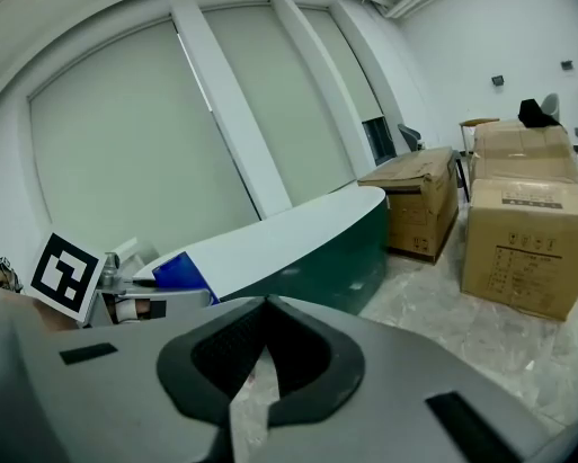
Prompt: Length of the straight line joining the tub at 290,224 and the bottle at 176,272?
Response: ~825 mm

Prompt: how far away is the bottle at 176,272 from the camera in this shot
Response: Depth: 188 mm.

Prompt: How far is the spot at 206,145 from where the picture was taken?
Response: 962 mm from the camera.

